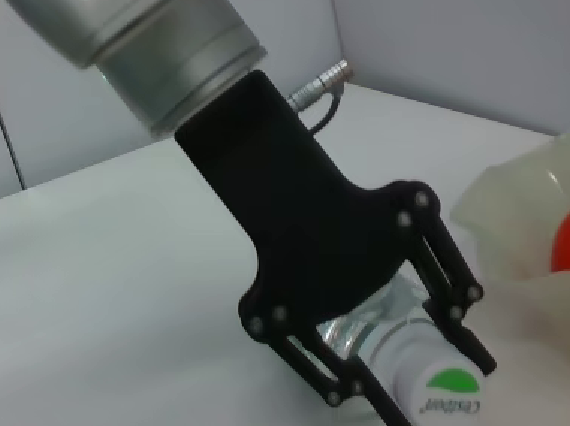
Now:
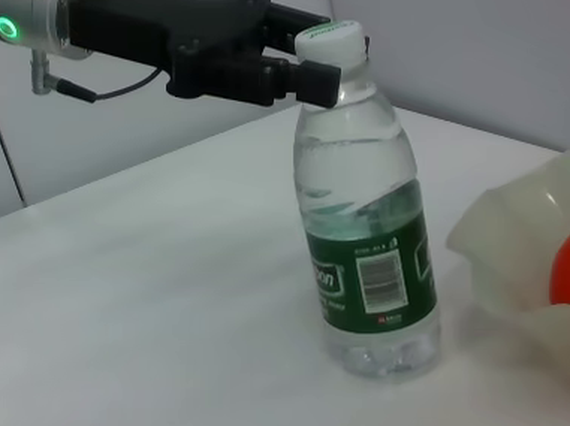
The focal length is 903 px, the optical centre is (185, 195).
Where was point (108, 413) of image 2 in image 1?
[115, 380]
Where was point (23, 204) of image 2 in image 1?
[21, 185]
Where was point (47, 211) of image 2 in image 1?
[46, 192]
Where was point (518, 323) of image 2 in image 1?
[523, 289]
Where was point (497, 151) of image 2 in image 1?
[494, 136]
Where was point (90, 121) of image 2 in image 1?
[90, 104]
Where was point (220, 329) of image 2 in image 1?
[224, 302]
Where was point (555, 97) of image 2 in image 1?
[553, 82]
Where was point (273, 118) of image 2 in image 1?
hidden
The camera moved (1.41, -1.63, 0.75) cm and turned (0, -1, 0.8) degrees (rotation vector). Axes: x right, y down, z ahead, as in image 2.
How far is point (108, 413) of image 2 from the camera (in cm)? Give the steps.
Match in image 1: (115, 380)
Lens distortion: small
With the camera's turn undone = (115, 380) rotated by (0, 1, -0.8) degrees = (133, 381)
Disparity in y = 381 - 413 = -32 px
Pixels from centre = 381 - 195 = 186 px
Depth = (focal length * move down - pixels from centre * move ahead) / disparity = (903 * (-1.63) - 186 * 0.75) / (-32) = (-1471.89 - 139.5) / (-32) = -1611.39 / (-32) = 50.4 cm
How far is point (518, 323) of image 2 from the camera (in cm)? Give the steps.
Match in image 1: (523, 289)
Lens distortion: small
With the camera's turn undone = (523, 289) rotated by (0, 1, -0.8) degrees = (542, 285)
Disparity in y = 285 - 323 = -38 px
Pixels from centre = 285 - 195 = 90 px
Depth = (focal length * move down - pixels from centre * move ahead) / disparity = (903 * (-1.63) - 90 * 0.75) / (-38) = (-1471.89 - 67.5) / (-38) = -1539.39 / (-38) = 40.5 cm
